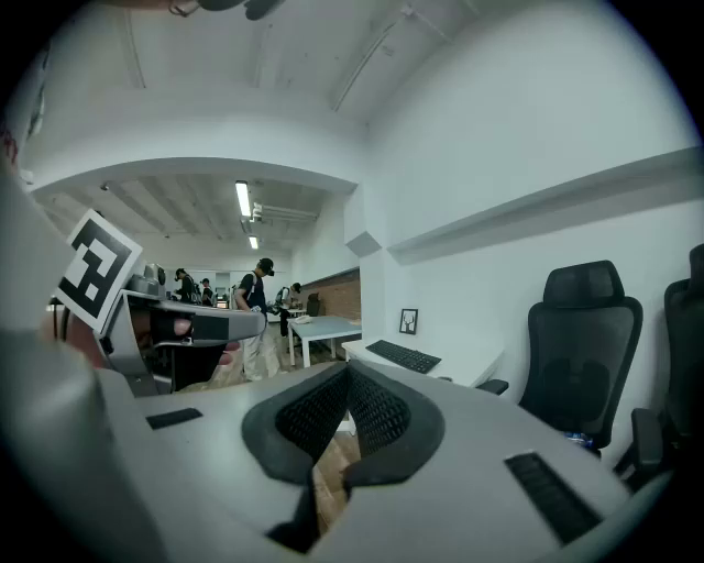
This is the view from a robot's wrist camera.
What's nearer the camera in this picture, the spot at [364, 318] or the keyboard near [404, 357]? the keyboard near [404, 357]
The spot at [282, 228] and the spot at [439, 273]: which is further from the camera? the spot at [282, 228]
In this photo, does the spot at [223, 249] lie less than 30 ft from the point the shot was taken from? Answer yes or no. yes
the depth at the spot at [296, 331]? 5.4 ft
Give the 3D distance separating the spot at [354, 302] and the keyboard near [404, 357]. 4.8 ft
